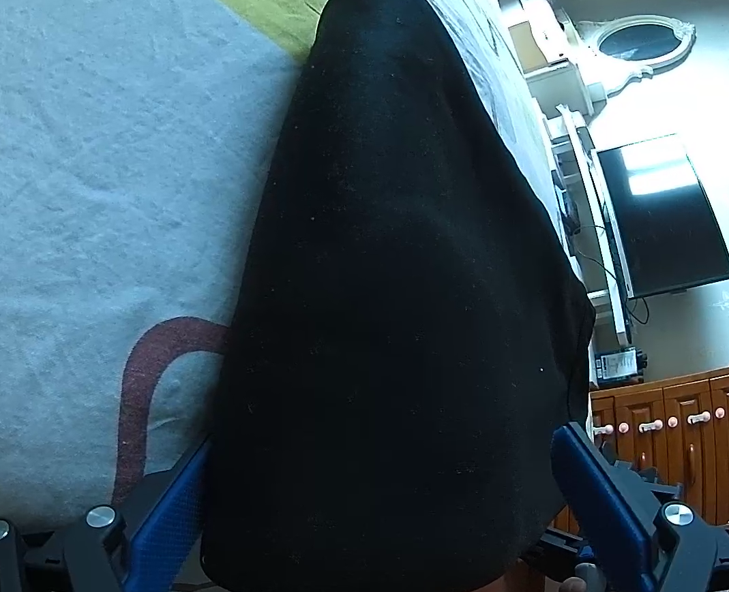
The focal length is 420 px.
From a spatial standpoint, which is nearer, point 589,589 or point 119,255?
point 119,255

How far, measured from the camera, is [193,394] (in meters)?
0.10

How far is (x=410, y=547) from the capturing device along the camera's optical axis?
0.10 m

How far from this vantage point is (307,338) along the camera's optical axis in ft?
0.34

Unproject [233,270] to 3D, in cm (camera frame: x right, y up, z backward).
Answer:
(-3.8, 0.8, -12.0)

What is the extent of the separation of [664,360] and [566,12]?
2.54 metres

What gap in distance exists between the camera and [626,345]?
4.827ft

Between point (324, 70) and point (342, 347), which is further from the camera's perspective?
point (324, 70)

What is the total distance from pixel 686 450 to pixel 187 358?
1.60m

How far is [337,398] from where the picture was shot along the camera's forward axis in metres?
0.10

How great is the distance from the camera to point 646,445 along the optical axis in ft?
3.85

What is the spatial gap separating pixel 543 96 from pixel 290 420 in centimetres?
248.0

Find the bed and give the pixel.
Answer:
(17, 180)

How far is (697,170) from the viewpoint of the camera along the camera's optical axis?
5.387 ft

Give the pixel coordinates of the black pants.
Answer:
(391,280)

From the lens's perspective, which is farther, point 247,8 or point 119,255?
point 247,8

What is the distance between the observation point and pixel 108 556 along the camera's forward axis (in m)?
0.06

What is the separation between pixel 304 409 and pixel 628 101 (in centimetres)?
277.2

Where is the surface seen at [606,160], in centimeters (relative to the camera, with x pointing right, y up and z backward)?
(122.0, 70.9, -181.6)
